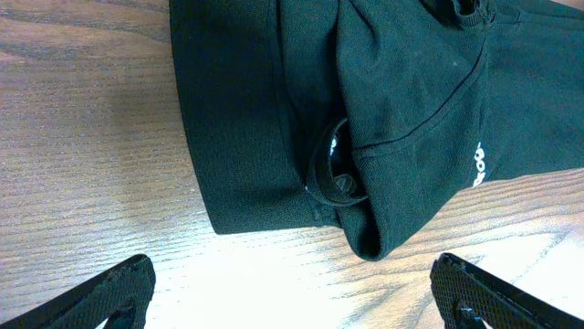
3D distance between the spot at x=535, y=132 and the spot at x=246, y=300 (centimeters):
27.6
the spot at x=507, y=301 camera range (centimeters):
6.4
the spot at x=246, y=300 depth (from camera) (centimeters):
18.9
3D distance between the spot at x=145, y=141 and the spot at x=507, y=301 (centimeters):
17.7
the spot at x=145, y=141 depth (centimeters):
17.2
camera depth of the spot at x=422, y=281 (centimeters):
23.0
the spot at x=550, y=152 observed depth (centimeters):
26.4
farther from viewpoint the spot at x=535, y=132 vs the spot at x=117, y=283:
spot at x=535, y=132
